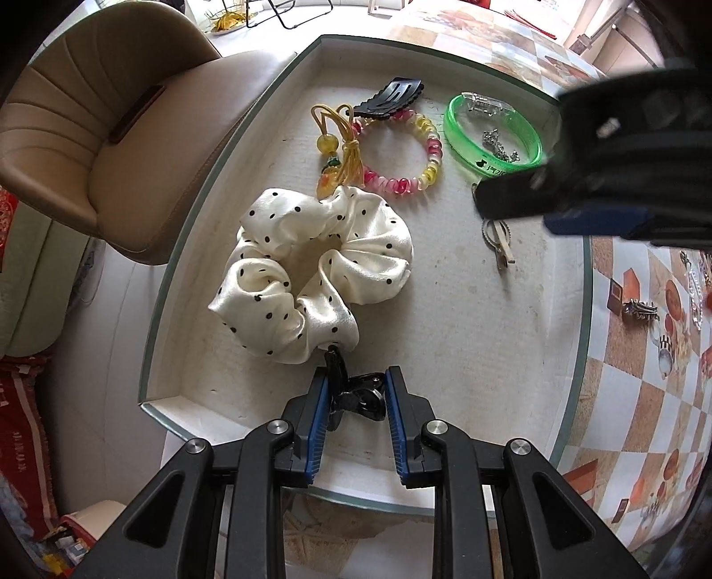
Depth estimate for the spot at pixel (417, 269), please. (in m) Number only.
0.141
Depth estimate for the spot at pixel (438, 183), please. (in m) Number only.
0.150
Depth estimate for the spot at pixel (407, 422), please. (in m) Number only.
0.082
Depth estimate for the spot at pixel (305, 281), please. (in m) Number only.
0.123
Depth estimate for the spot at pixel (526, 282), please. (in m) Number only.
0.142
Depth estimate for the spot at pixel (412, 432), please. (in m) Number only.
0.076
